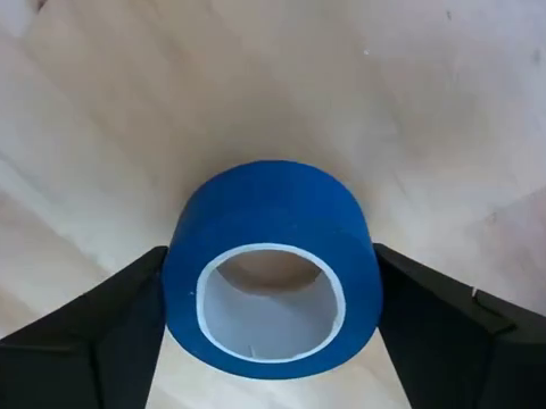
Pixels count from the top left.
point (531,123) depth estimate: 0.104 metres
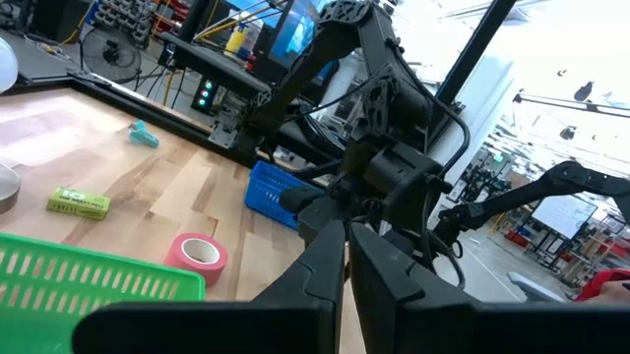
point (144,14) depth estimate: 3.204 metres
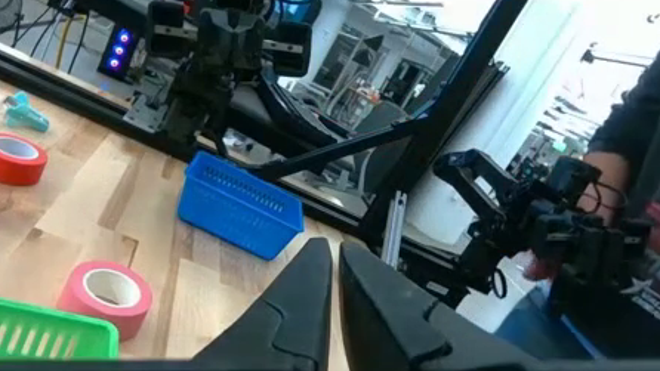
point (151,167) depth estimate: 0.692 metres
